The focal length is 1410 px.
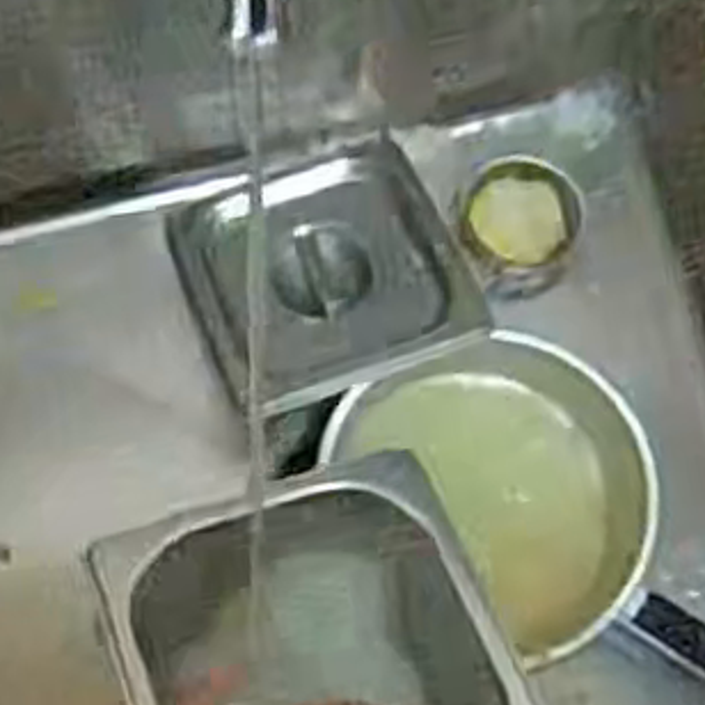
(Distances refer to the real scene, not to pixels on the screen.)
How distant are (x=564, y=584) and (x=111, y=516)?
289 mm

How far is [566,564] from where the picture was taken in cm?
85.0

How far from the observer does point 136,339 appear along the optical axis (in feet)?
2.94

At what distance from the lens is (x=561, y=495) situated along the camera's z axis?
2.785 ft

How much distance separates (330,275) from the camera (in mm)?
881

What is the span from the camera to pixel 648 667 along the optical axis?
2.625ft

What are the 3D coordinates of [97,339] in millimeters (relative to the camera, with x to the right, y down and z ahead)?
(-165, -8, 898)

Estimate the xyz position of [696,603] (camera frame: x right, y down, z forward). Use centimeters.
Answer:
(21.0, 15.4, 88.0)

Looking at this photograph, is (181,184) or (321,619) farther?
(181,184)

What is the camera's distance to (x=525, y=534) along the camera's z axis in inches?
33.56

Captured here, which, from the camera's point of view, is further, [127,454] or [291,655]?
[127,454]

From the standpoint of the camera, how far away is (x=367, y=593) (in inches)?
26.77

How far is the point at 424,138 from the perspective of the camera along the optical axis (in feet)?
3.04

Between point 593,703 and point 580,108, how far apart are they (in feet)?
1.25

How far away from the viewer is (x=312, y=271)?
0.88 metres

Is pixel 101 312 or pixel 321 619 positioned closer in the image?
pixel 321 619

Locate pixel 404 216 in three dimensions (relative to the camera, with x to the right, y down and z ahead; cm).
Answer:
(3.0, -8.1, 85.5)

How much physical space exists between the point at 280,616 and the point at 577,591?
0.25 m

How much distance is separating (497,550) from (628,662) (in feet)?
0.33

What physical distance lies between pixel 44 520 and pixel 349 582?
0.984 feet

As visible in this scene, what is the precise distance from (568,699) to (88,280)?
38.9 cm
